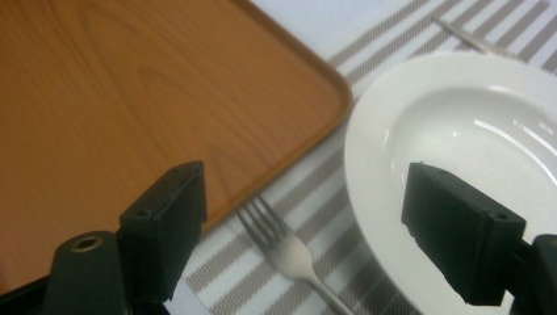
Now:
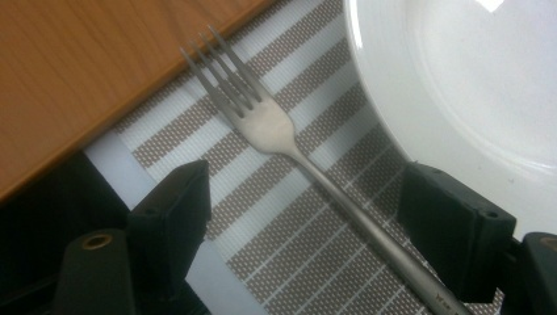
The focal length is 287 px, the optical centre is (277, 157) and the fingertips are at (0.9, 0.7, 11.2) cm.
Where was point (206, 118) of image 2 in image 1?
[244, 250]
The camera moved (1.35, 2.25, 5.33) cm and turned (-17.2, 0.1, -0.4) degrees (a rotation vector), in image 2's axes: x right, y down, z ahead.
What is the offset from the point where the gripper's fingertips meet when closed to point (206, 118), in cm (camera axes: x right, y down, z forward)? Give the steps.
Match in image 1: (244, 250)
Lens distortion: small
Corrected for the turn = (244, 250) rotated by (17.2, -0.1, 0.4) degrees = (245, 161)
Parallax in y = 161 - 118 = 43 px
Pixels from centre = 161 - 157 = 4 px
Depth = (focal length · move down - pixels from centre · move ahead) / parallax = (287 · 2.25 - 4 · 5.33) / 43 = (645.75 - 21.32) / 43 = 624.43 / 43 = 14.5 cm
Right of the camera = (x - centre x) · depth / focal length = (206 - 277) · 14.5 / 287 = -3.6 cm
Down from the camera = (y - centre y) · depth / focal length = (118 - 157) · 14.5 / 287 = -2.0 cm
From the fingertips = (right, down, depth) - fingertips = (-3.6, -2.0, 14.5) - (0.9, 0.7, 11.2) = (-4.5, -2.7, 3.3) cm
Between the fingers? no
